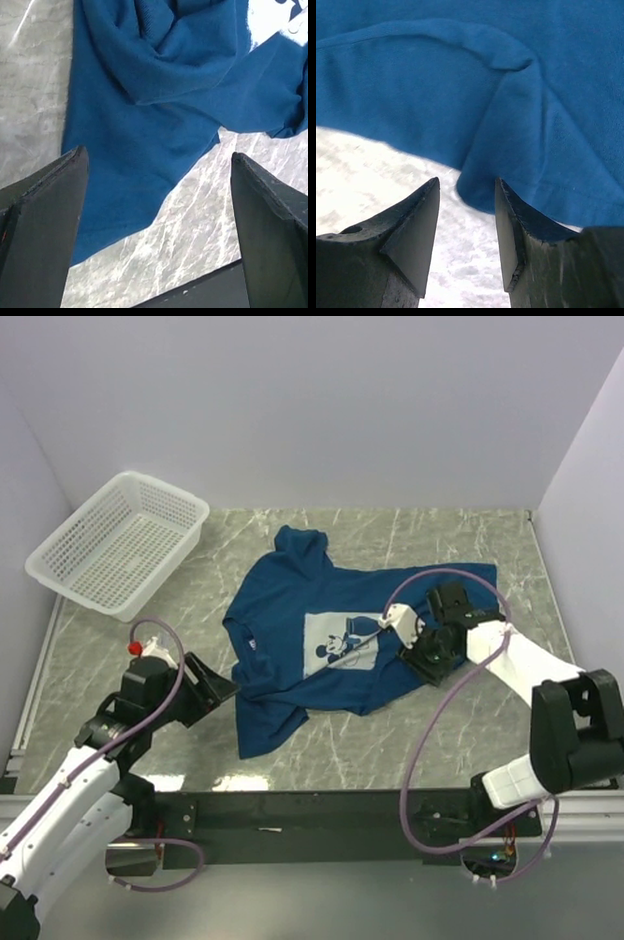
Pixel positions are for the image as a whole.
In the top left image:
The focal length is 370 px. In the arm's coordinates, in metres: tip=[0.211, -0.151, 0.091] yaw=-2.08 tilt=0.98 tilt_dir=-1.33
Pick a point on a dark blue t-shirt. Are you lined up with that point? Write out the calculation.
Dark blue t-shirt: at (155, 47)
Spot straight below the gripper: (53, 118)
Error right in the picture ≈ 0.049 m
Error up in the picture ≈ 0.038 m
Picture right, in the arm's axes = (cos(yaw), sin(yaw)) = (cos(-2.08), sin(-2.08)) = (-0.487, -0.873)
Picture up, in the arm's axes = (-sin(yaw), cos(yaw)) = (0.873, -0.487)
Move = error right · picture right + error up · picture up = 0.049 · (-0.487, -0.873) + 0.038 · (0.873, -0.487) = (0.009, -0.061) m
Goal = tip + move = (0.211, -0.151) + (0.009, -0.061) = (0.220, -0.212) m
Distance to move = √(0.009² + (-0.061)²) = 0.062 m
Lined up (within 0.02 m)? 0.062 ≥ 0.02, so no
